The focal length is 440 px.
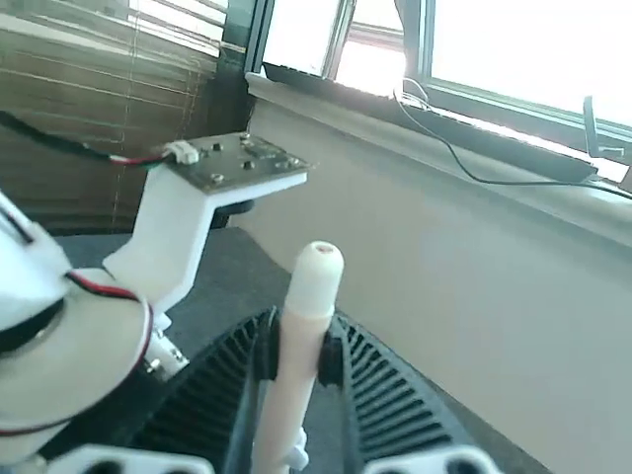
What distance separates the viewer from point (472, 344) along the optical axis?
506 mm

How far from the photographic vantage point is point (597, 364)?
42.2 cm

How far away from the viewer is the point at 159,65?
68.0 centimetres

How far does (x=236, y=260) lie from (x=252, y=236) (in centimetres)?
9.8

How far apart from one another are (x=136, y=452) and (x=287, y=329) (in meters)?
0.055

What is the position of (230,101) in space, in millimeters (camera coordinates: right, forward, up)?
(-166, 764, 234)

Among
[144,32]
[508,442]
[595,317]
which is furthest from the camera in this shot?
[144,32]

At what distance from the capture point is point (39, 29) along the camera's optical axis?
56.9 centimetres

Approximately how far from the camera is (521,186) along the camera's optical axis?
1.433 ft

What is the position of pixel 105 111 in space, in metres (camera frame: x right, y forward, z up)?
(-0.330, 0.664, 0.188)

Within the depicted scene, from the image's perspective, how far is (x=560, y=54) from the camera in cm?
76.4

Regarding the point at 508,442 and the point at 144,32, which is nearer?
the point at 508,442

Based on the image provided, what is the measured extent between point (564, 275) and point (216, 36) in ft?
1.991

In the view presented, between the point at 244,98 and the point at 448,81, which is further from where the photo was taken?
the point at 448,81

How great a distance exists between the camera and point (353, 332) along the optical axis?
12.3 cm

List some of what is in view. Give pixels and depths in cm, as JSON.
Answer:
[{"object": "white pen", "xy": [308, 286], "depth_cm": 11.6}]

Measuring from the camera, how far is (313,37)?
837mm

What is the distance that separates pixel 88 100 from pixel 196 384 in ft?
2.216
